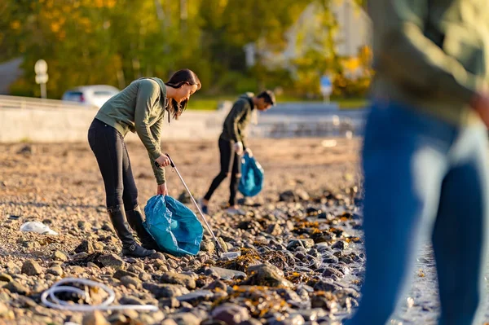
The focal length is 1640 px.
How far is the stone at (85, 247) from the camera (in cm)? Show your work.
Opposite edges: (74, 249), (94, 249)
True span: about 15.8 cm
Span in pixels = 94 - 74 = 20 px
Distance = focal length * true span / span in pixels = 1640 * 15.8 / 20 = 1295.6 cm
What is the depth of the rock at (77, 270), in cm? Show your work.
Opposite edges: (70, 270), (85, 270)
True span: about 10.1 cm
Span in pixels = 85 - 70 = 15 px
Distance = focal length * true span / span in pixels = 1640 * 10.1 / 15 = 1104.3 cm
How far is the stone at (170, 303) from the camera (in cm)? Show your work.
Opposite edges: (159, 303), (179, 302)
True span: about 12.4 cm
Span in pixels = sqrt((179 - 159)^2 + (303 - 302)^2) = 20 px
Distance = focal length * true span / span in pixels = 1640 * 12.4 / 20 = 1016.8 cm
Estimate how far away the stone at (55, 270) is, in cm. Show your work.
Opposite edges: (46, 270), (63, 273)
True span: about 11.6 cm
Span in pixels = sqrt((63 - 46)^2 + (273 - 270)^2) = 17 px
Distance = focal length * true span / span in pixels = 1640 * 11.6 / 17 = 1119.1 cm
